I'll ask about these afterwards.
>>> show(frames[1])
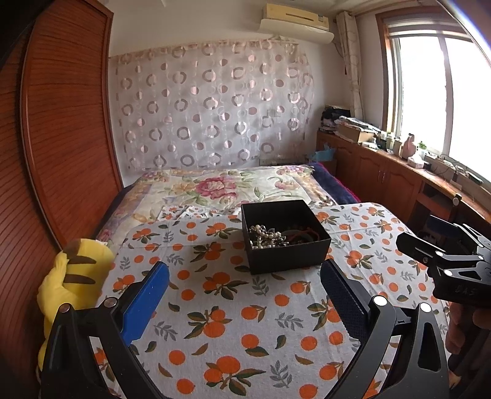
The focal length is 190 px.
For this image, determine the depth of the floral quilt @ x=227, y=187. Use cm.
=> About 118.4 cm.
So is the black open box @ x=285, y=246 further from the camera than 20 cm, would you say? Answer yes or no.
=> Yes.
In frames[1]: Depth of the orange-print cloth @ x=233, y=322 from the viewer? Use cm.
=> About 21.4 cm.
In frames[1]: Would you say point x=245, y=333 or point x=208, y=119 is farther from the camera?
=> Point x=208, y=119.
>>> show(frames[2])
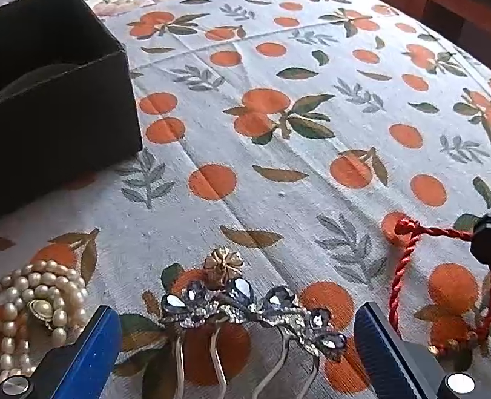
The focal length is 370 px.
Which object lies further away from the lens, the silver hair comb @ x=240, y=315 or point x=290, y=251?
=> Point x=290, y=251.
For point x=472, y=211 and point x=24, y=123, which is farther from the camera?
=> Point x=472, y=211.
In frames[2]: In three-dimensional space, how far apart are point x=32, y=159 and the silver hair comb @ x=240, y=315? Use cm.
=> About 10.5 cm.
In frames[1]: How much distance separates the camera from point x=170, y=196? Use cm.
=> About 108.7 cm.
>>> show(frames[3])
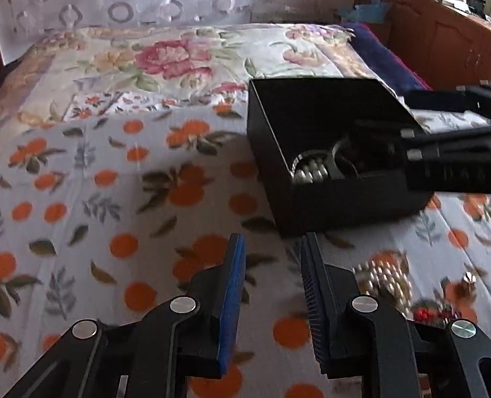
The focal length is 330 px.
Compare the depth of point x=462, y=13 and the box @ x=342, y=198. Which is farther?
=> Point x=462, y=13.
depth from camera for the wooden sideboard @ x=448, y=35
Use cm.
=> About 124.5 cm.
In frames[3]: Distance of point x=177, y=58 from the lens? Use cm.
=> About 100.6 cm.
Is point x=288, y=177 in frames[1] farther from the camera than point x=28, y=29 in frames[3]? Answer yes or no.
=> No.
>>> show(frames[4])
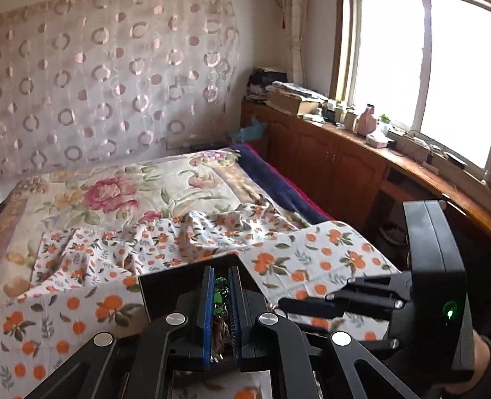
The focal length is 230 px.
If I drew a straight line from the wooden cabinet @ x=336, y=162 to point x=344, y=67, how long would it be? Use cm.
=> About 94.0 cm.
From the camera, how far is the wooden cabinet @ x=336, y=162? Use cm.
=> About 145.4 cm.
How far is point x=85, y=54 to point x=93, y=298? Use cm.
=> About 186.3 cm.
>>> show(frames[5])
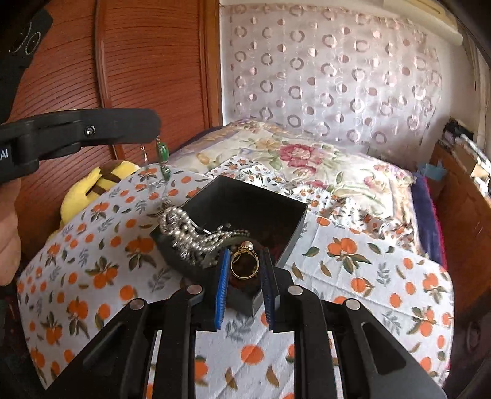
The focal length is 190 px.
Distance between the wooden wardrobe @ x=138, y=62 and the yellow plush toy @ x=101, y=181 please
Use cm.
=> About 63.2 cm.
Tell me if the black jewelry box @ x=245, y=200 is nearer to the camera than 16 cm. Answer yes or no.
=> No.
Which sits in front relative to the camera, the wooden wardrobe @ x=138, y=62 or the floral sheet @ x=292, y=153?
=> The wooden wardrobe.
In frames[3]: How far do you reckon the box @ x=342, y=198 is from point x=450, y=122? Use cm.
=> About 25.9 cm.
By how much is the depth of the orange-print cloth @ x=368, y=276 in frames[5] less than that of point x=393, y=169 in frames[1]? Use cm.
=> 93.4 cm.
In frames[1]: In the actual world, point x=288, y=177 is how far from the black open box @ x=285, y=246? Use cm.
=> About 112.3 cm.
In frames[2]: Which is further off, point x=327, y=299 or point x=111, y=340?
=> Point x=327, y=299.
